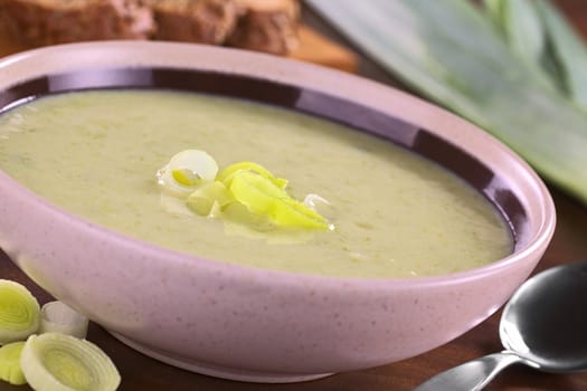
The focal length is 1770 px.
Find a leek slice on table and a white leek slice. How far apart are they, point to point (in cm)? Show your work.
Leek slice on table: pixel (62, 320), depth ≈ 48.2 cm
White leek slice: pixel (187, 172), depth ≈ 49.5 cm
Offset across the image ≈ 5.2 cm
Depth offset = 49.5 − 48.2 = 1.3 cm
Straight-line distance = √(offset across the image² + depth offset²) = √(5.2² + 1.3²) = 5.4 cm
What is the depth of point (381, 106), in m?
0.578
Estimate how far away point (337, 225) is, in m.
0.494
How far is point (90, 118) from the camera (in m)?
0.540
